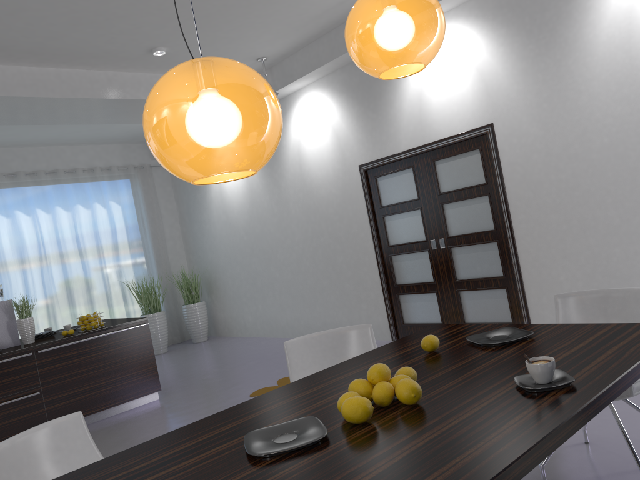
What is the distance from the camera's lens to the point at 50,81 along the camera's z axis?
553 centimetres

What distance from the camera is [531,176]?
4.87 meters

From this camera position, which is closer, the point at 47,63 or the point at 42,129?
the point at 47,63

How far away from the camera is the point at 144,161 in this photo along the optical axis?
9574mm

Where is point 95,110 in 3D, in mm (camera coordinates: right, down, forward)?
(-2522, -1452, 6238)

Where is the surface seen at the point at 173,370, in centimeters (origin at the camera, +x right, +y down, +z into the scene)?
(-189, 168, 715)

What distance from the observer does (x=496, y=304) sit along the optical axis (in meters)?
5.36

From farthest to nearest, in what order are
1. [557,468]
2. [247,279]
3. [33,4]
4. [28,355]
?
1. [247,279]
2. [28,355]
3. [33,4]
4. [557,468]

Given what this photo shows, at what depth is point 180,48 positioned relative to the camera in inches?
224

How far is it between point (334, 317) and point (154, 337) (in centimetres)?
318

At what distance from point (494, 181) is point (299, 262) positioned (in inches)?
123

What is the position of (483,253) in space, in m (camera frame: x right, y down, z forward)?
(1.59, 0.13, 5.39)

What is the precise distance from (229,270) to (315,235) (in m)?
2.26

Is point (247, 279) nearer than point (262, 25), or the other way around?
point (262, 25)

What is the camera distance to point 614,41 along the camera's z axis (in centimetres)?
423

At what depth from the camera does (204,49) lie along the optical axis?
19.1 ft

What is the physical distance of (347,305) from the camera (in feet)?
22.6

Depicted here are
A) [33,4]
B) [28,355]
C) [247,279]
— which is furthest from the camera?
[247,279]

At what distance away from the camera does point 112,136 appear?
871 centimetres

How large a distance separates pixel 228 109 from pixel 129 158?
28.6 feet

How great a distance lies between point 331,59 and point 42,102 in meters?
3.03

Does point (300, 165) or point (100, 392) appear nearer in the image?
point (100, 392)

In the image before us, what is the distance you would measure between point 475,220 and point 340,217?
1863 millimetres
